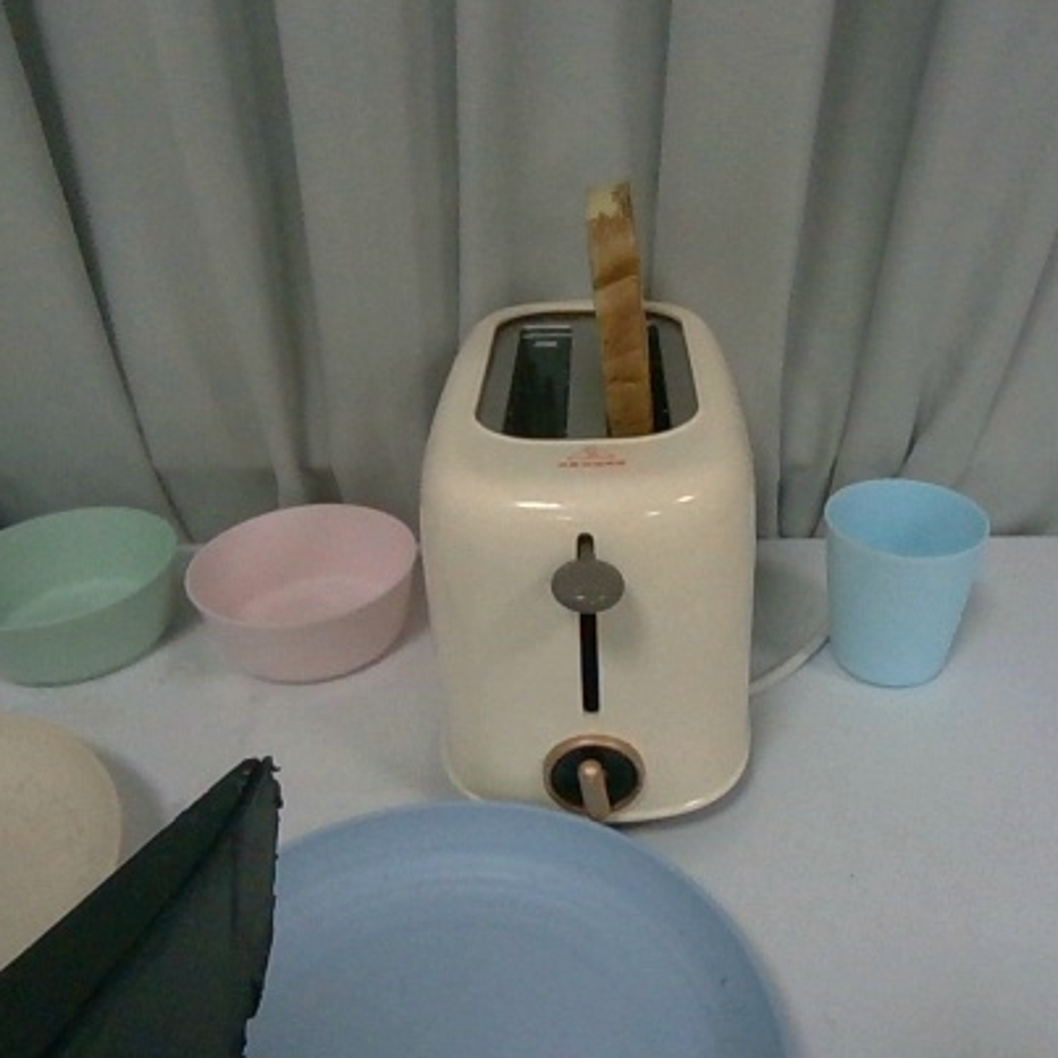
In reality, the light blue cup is 6.5 cm wide.
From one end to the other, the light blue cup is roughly 10.1 cm.
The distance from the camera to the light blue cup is 47.9 cm.
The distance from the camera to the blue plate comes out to 37.0 cm.
